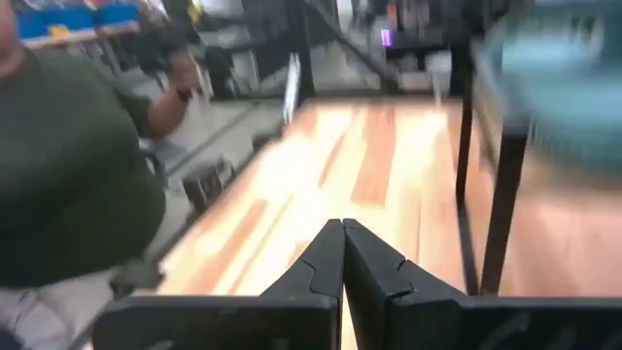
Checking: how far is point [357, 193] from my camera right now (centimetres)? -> 42.9 centimetres
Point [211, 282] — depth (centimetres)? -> 32.4 centimetres
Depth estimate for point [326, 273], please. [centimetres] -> 6.8 centimetres
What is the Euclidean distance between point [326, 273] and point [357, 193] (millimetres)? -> 366 millimetres
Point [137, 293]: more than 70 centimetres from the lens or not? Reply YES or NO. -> NO
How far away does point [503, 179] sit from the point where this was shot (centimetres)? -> 17.1 centimetres
